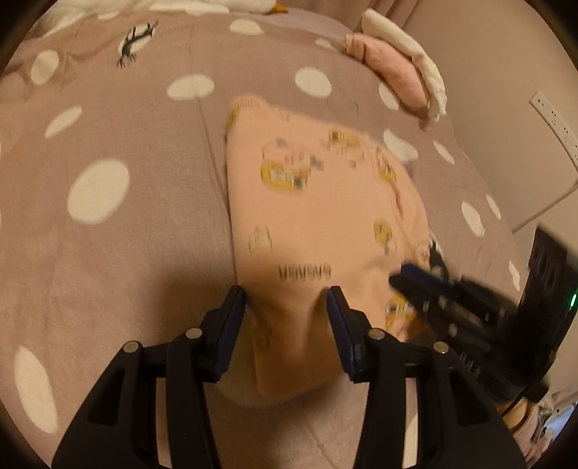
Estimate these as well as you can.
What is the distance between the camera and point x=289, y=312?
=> 11.5 cm
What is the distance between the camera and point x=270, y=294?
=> 11.6 cm
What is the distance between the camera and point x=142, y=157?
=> 15.8 cm
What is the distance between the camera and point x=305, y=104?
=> 27.8 cm
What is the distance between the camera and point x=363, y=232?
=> 15.4 cm
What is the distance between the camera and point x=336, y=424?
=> 10.1 cm
